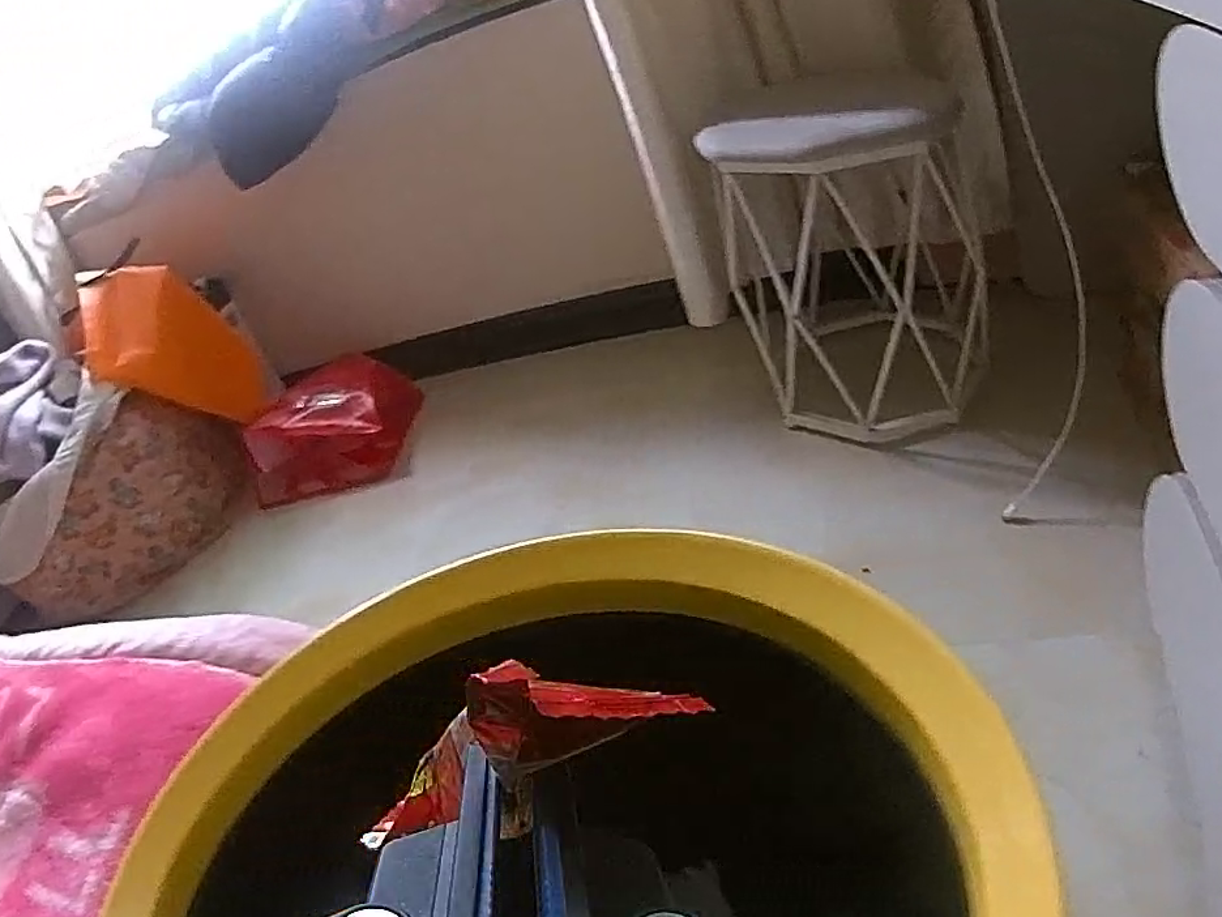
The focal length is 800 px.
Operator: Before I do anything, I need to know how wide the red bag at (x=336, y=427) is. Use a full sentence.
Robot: The width across the red bag at (x=336, y=427) works out to 1.2 ft.
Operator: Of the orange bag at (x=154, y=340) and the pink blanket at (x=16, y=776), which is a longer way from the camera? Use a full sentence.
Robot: Of the two, the orange bag at (x=154, y=340) and the pink blanket, the farther is the orange bag.
